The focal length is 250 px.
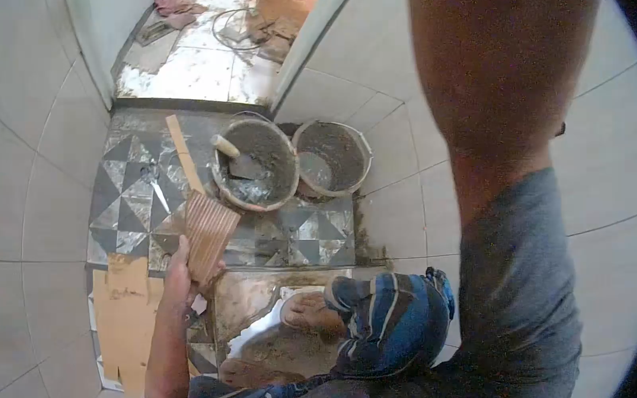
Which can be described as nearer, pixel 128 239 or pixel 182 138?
pixel 128 239

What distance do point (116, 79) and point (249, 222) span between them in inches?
33.17

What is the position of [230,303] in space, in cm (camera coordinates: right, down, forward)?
(-22.0, 26.9, 55.6)

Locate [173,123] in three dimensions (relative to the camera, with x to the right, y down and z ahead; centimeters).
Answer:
(-56.7, -30.0, 81.0)

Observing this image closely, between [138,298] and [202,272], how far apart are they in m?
0.469

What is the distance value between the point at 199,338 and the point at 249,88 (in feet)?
3.213

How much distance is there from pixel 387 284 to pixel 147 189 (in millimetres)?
828

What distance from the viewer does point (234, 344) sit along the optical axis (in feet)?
1.723

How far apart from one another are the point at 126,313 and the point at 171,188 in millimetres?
480

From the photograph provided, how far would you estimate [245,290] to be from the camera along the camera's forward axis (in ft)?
1.909

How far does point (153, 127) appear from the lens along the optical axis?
30.44 inches

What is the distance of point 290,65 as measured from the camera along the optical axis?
2.152 ft

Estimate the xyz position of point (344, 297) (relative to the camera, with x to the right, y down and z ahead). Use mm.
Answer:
(43, 154, 364)

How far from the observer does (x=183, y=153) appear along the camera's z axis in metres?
0.797

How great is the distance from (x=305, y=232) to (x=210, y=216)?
563 millimetres

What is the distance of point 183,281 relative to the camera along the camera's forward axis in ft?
1.181

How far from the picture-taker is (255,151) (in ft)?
2.797

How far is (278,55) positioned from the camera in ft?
3.157

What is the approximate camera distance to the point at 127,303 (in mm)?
571
